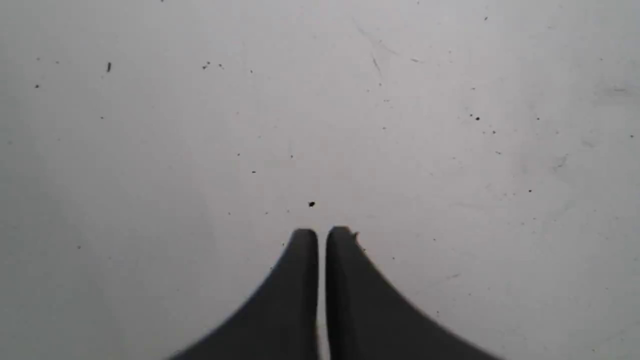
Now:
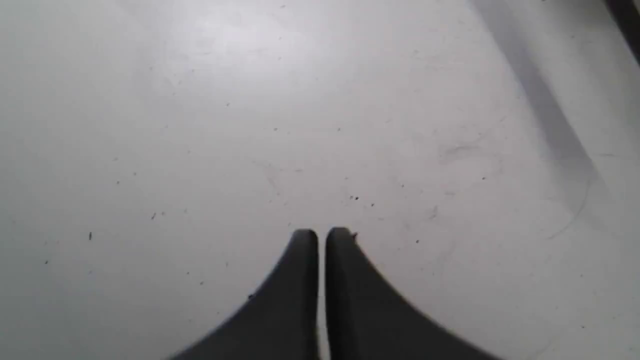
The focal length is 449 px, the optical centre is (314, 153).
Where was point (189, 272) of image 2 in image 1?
[238, 155]
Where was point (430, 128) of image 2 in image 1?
[596, 53]
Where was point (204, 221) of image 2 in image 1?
[273, 93]
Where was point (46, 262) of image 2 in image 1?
[34, 87]
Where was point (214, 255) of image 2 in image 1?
[276, 143]
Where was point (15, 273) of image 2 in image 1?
out of view
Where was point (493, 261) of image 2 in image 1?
[601, 236]
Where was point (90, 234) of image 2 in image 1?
[107, 65]
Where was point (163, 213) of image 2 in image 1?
[219, 65]
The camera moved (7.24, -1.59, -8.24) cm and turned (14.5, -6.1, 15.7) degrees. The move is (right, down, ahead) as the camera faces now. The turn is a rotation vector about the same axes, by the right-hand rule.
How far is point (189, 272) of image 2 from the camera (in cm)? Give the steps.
In image 1: (238, 155)
Lens distortion: small
Without the rotation = (238, 155) rotated by (-14.5, 6.1, -15.7) degrees = (303, 284)
Disparity in x = 303 − 189 = 114 px
Pixels from centre = 303 − 314 = -11 px
Depth = (focal length × move right − pixels from centre × move ahead) / disparity = (449 × 7.24 − (-11) × (-8.24)) / 114 = (3250.76 − 90.64) / 114 = 3160.12 / 114 = 27.7 cm
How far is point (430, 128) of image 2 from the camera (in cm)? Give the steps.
In image 1: (596, 53)
Lens distortion: small
Without the rotation = (596, 53) rotated by (-14.5, 6.1, -15.7) degrees = (628, 84)
Disparity in x = 628 − 430 = 198 px
Pixels from centre = 628 − 314 = 314 px
Depth = (focal length × move right − pixels from centre × move ahead) / disparity = (449 × 7.24 − 314 × (-8.24)) / 198 = (3250.76 − (-2587.36)) / 198 = 5838.12 / 198 = 29.5 cm
